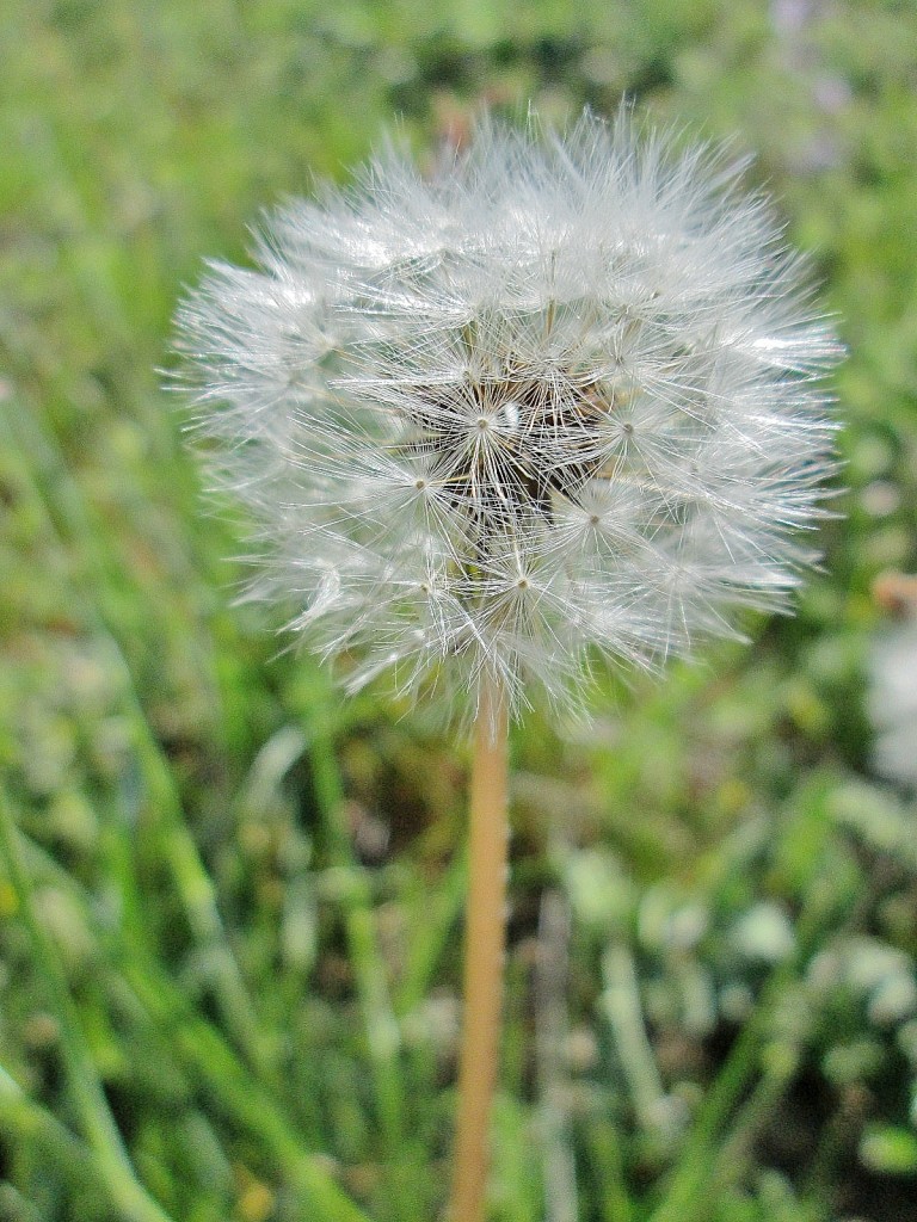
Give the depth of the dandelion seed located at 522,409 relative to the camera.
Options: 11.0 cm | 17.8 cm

11.0 cm

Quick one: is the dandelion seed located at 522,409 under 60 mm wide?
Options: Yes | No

Yes

